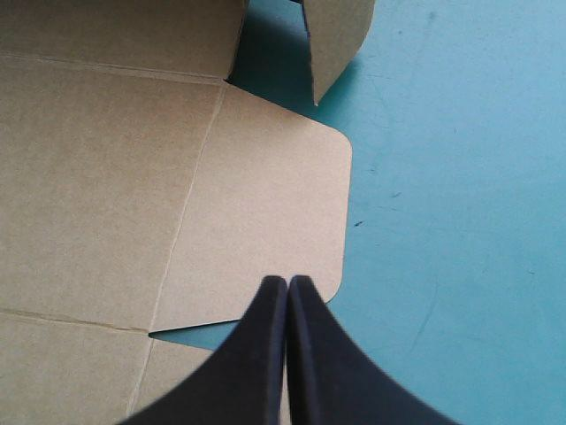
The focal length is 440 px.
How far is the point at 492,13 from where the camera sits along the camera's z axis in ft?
1.219

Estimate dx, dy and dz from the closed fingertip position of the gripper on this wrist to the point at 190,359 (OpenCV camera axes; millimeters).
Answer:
(-49, 55, 106)

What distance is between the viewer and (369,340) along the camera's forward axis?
236mm

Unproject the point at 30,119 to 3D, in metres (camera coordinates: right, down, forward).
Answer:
(-0.172, -0.049, 0.301)

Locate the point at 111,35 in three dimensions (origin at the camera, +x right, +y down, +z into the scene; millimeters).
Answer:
(-132, -121, 342)

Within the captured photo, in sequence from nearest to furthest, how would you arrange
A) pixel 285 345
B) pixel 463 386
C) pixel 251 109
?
pixel 285 345 → pixel 463 386 → pixel 251 109

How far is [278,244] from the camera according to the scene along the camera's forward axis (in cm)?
26.2

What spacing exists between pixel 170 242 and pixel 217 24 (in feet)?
0.617

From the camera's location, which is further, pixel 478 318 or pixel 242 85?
pixel 242 85

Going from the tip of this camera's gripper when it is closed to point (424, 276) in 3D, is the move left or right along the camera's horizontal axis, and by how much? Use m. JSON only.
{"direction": "right", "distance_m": 0.082}

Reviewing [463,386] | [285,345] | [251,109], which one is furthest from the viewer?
[251,109]

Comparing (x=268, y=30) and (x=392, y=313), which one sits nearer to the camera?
(x=392, y=313)

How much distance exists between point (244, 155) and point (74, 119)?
12.1cm

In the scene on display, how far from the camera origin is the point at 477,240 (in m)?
0.267

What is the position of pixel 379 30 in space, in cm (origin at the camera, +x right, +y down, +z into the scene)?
(8.0, -13.1, 35.8)

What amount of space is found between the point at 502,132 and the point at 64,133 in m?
0.301

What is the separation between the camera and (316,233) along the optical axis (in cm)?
26.6

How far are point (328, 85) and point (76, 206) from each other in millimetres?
181

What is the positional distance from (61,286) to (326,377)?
21.7cm

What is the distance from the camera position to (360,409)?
6.3 cm

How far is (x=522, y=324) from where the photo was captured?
0.797 feet

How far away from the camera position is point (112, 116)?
0.304 metres

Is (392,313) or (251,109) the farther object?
(251,109)

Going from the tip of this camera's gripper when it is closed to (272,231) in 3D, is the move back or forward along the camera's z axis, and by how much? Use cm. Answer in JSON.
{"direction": "forward", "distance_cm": 14.4}

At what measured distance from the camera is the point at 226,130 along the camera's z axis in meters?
0.301

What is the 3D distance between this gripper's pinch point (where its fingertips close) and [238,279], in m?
0.132

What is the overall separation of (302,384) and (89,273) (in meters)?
0.210
